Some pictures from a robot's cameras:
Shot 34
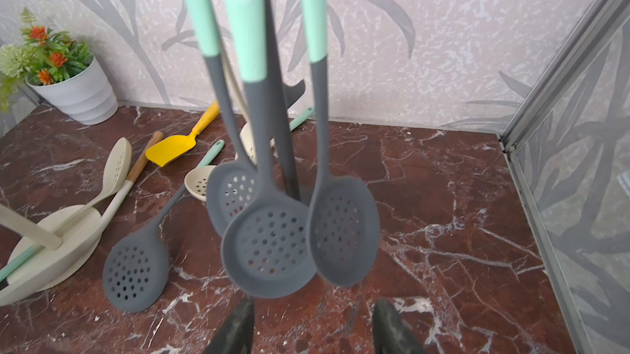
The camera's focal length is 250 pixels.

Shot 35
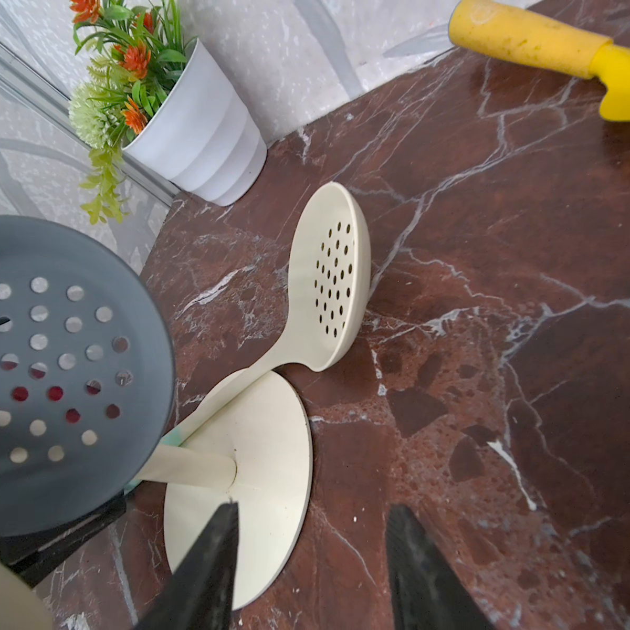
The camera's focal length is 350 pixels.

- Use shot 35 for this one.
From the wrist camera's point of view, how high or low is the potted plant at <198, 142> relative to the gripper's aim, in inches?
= 3.0 up
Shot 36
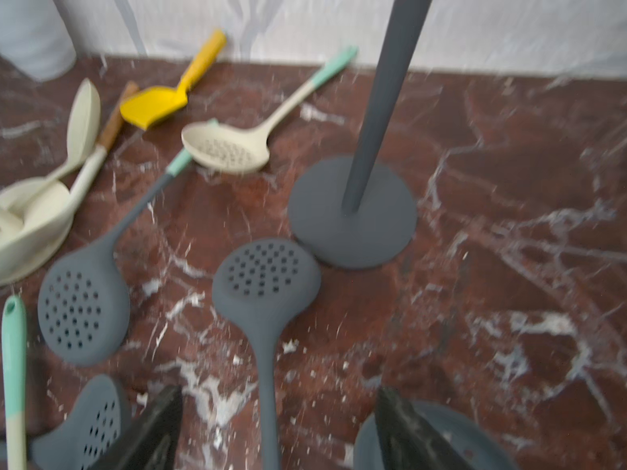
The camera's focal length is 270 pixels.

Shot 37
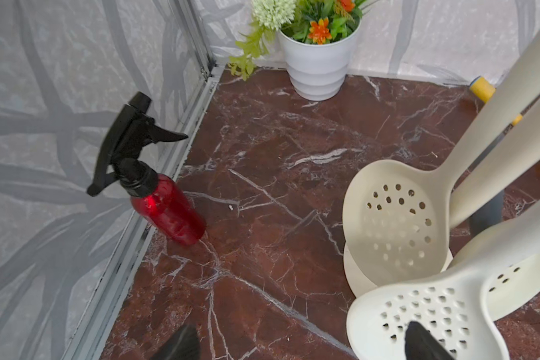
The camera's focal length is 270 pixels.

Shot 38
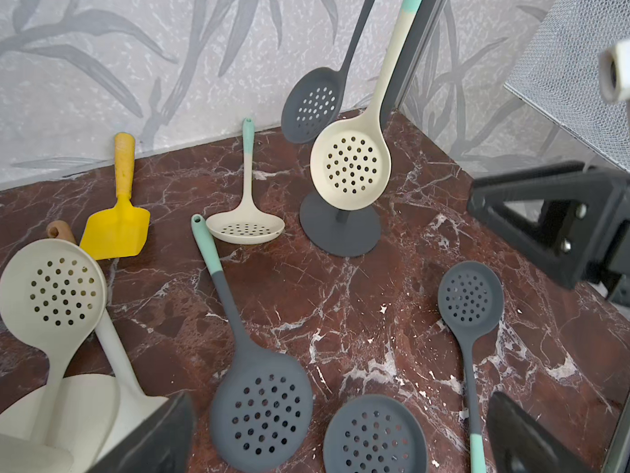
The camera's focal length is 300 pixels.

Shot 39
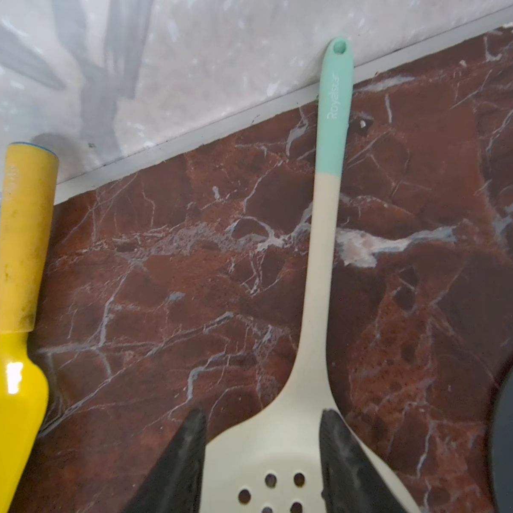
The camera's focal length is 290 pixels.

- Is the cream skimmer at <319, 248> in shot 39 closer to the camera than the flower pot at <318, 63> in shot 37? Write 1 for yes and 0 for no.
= 1
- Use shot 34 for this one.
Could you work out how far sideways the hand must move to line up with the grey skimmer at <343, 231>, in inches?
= 1.2 right
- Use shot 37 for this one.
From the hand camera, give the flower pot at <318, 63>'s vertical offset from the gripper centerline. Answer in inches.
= 2.3 up
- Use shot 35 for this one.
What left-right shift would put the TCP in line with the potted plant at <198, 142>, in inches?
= 4.4 left
